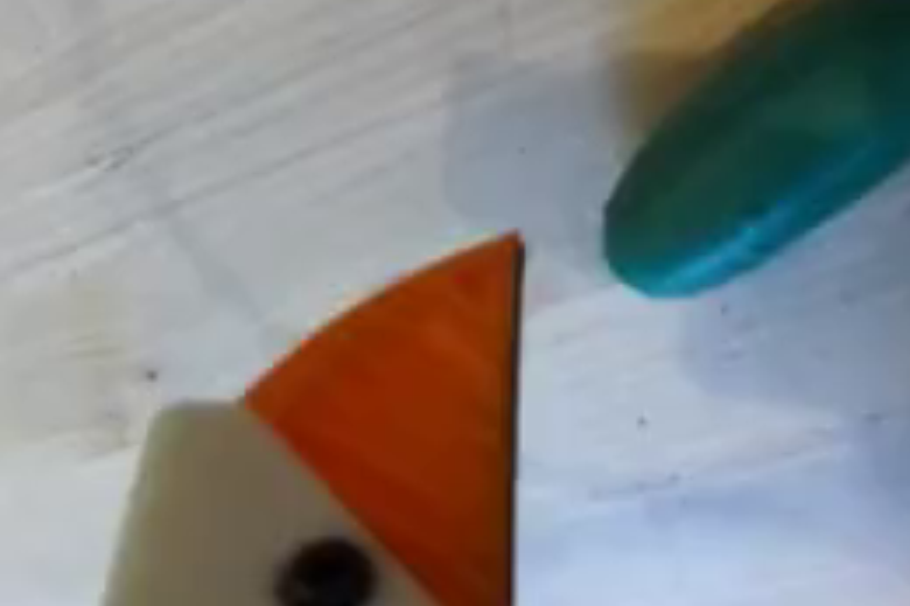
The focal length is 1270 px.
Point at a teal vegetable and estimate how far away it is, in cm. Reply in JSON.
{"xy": [866, 68], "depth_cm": 20.7}
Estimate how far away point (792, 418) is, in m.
0.258
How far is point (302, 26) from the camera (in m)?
0.258
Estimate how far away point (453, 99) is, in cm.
25.4
